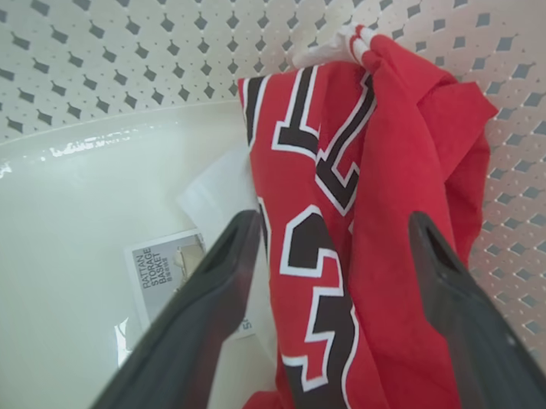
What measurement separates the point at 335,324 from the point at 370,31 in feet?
0.378

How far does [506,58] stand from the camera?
13.9 cm

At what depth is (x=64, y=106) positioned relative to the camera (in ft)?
0.577

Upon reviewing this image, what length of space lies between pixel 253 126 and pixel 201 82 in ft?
0.185

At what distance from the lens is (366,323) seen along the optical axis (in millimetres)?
150

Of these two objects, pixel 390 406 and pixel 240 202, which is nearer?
pixel 390 406

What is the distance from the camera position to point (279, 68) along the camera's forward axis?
0.604 ft

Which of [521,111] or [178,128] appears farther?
[178,128]

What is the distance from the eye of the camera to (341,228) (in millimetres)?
154

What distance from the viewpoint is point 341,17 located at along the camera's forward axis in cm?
15.5

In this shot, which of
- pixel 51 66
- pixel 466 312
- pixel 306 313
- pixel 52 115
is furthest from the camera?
pixel 52 115

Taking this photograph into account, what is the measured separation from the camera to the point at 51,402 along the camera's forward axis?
18.3 centimetres

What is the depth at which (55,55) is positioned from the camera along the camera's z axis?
146 millimetres

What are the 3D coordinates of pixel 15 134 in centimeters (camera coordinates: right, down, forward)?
(-11.5, -3.1, 18.2)

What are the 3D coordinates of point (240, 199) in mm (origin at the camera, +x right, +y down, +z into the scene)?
(-16, -2, 200)

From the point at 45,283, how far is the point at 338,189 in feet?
0.482

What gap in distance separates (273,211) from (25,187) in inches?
5.16

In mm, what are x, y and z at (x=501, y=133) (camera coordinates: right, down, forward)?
(104, -33, 153)

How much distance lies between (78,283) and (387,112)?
166 mm

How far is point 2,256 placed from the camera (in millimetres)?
189

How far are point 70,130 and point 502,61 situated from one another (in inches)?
7.83

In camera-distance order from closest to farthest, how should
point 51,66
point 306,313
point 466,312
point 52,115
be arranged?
point 466,312
point 306,313
point 51,66
point 52,115
